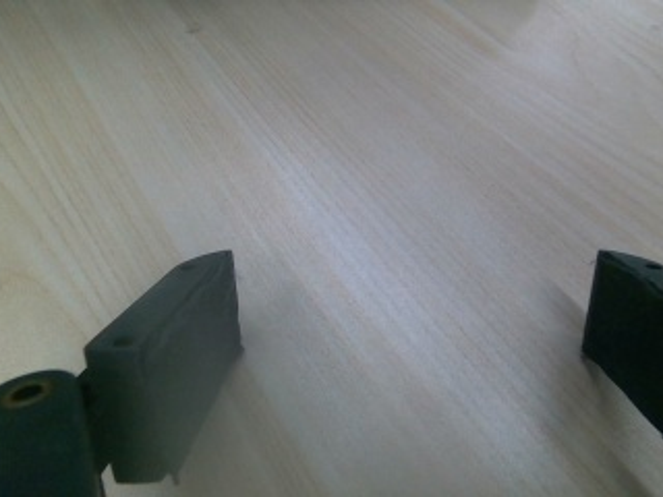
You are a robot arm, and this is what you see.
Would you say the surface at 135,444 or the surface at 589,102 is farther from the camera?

surface at 589,102

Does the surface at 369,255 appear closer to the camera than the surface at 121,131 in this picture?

Yes

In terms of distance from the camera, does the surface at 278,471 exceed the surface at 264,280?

No

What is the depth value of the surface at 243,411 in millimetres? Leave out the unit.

98

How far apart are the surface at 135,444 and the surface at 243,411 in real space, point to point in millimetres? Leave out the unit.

35

